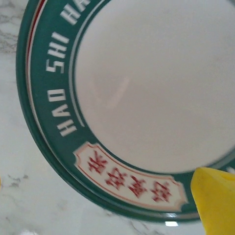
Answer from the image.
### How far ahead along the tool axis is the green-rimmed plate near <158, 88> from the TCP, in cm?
5.7 centimeters more.

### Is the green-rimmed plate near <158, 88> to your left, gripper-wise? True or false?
false

